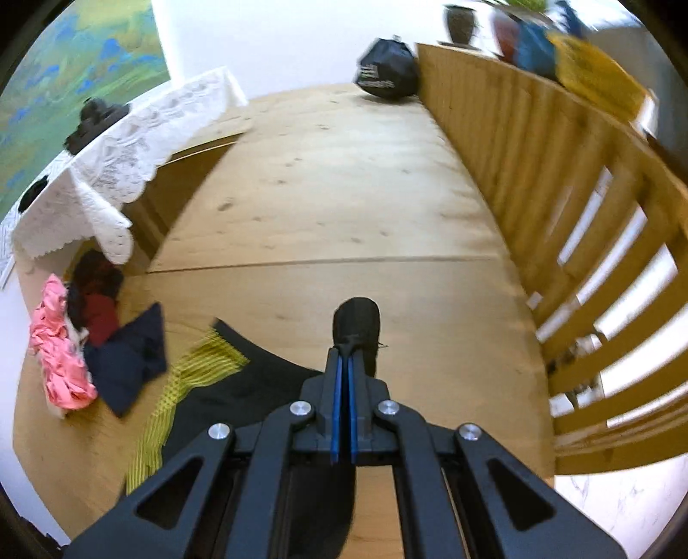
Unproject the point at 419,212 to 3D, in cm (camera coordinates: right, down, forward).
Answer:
(13.0, -13.3, 45.0)

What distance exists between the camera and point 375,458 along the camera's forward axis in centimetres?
6.6

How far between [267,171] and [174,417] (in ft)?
1.88

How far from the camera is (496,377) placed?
0.27m

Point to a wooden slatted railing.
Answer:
(581,224)

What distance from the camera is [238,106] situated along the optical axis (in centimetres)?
74.1

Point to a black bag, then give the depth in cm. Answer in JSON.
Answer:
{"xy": [385, 71], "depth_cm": 75.6}

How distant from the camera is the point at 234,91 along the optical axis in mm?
694

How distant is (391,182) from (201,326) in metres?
0.44

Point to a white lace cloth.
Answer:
[129,146]

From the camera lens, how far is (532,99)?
22.3 centimetres

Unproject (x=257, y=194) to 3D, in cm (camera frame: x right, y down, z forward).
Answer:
(-19.6, -20.5, 54.1)

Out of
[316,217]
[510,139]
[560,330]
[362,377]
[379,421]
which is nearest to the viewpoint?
[379,421]

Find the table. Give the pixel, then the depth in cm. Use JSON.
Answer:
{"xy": [327, 194], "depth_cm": 50.8}

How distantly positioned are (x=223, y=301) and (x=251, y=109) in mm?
1209

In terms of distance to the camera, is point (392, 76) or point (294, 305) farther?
point (392, 76)

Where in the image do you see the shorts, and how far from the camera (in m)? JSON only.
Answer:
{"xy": [357, 320], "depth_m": 0.139}

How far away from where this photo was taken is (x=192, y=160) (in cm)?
87.5

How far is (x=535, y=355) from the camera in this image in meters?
0.28

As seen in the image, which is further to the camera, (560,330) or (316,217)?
(316,217)

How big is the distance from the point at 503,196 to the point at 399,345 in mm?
316

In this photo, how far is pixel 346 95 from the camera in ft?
3.26
